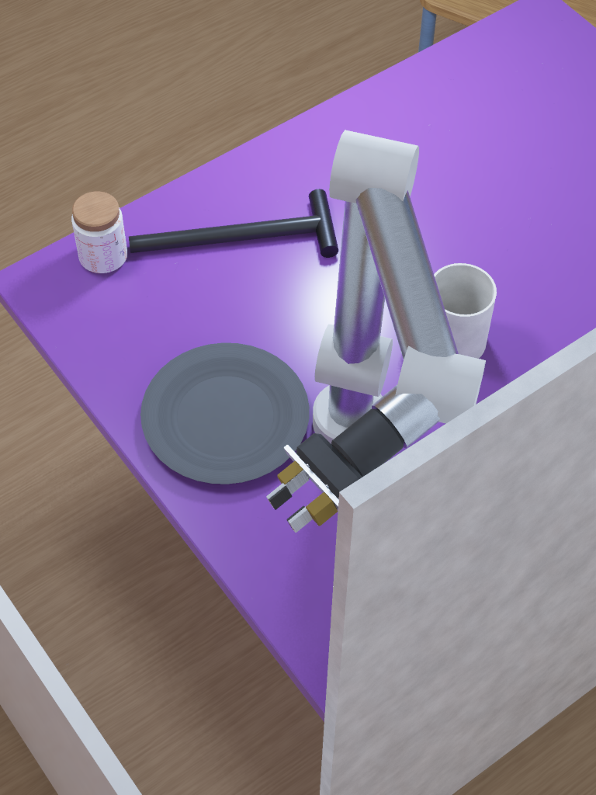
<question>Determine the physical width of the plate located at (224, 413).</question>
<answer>~0.22m</answer>
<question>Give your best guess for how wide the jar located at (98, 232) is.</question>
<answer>~0.07m</answer>
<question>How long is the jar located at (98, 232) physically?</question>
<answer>~0.12m</answer>
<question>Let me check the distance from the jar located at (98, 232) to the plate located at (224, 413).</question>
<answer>~0.31m</answer>
